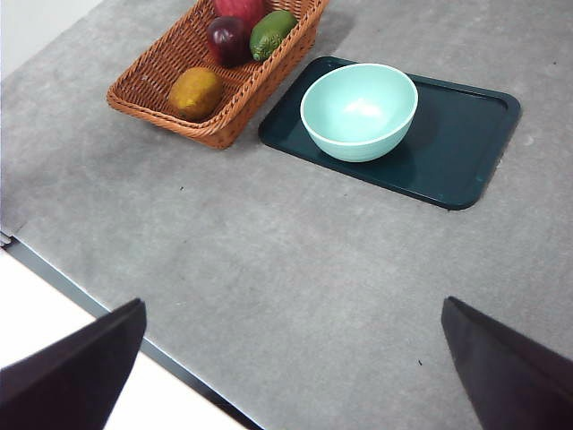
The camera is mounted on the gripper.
Suppose the picture is rotated 180 degrees. Which side of the gripper would the orange-brown fruit then be on, left or right?
1) left
2) right

2

Swinging the camera right or left: which one points it more at the orange-brown fruit?
1) right
2) left

2

Which side of the dark plate located at x=466, y=152 do I nudge, left or right, so it ends up farther from the middle of the image?
1) right
2) left

2

